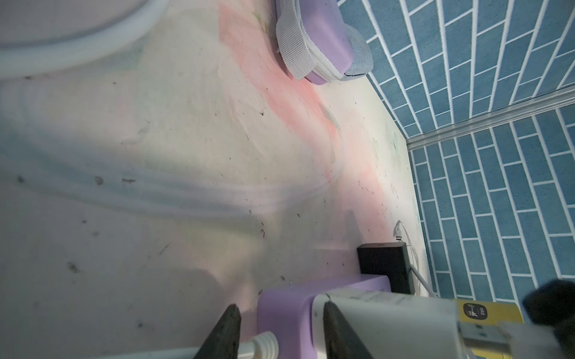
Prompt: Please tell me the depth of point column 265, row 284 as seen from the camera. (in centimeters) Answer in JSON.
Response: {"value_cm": 12}

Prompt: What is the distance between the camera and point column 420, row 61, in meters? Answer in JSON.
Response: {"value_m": 0.40}

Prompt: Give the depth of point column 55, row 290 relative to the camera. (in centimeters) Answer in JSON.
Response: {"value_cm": 6}

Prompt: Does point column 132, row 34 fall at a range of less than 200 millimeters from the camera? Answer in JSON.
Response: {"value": true}

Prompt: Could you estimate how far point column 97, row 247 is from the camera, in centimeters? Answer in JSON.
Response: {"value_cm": 7}

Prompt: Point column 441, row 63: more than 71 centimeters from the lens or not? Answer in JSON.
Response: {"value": false}

